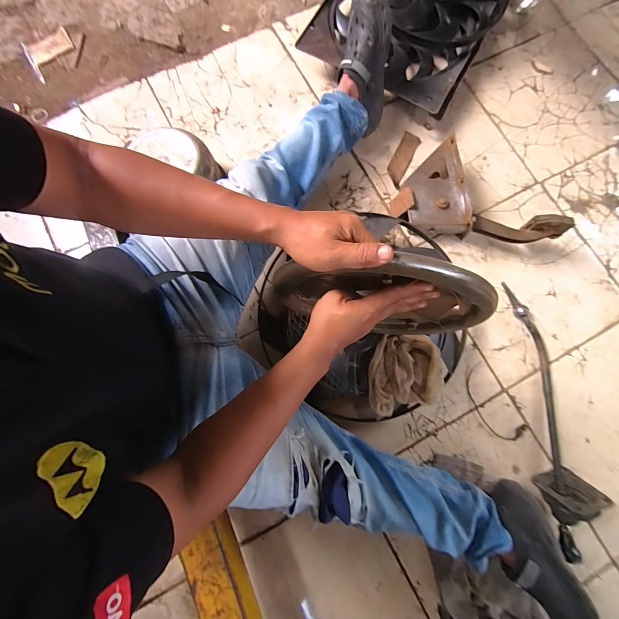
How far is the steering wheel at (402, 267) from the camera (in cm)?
43.4
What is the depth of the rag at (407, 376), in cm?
63.5
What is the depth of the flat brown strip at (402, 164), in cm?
85.8
